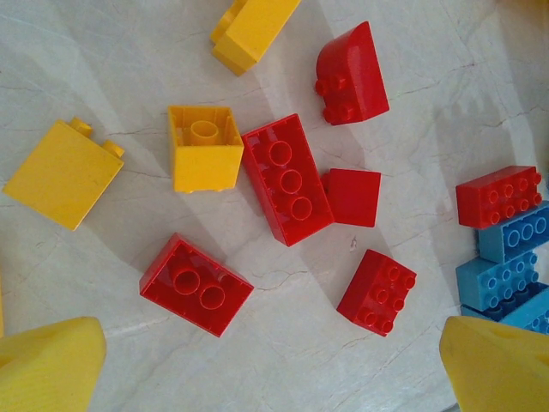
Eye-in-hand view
- If the red two-stud lego at <184, 281> were stacked directly on top of the light blue block at <486, 282>, which way would the red two-stud lego at <184, 281> have to shift sideways in the image: left or right?
Options: left | right
- right
- If you removed whichever of the red two-stud lego at <184, 281> or the small red lego at <349, 83> is further left in the image, which would remain?
Options: the small red lego | the red two-stud lego
- the small red lego
- Nudging the light blue block at <486, 282> sideways with fingers on its left side in the camera's view: toward the gripper or away from the gripper?
Options: away from the gripper | toward the gripper
- away from the gripper
- In the OpenGL convention, where the camera looks down the negative z axis, which object has the more negative z value, the light blue block at <486, 282> or the red two-stud lego at <184, 281>?
Options: the light blue block | the red two-stud lego
- the light blue block
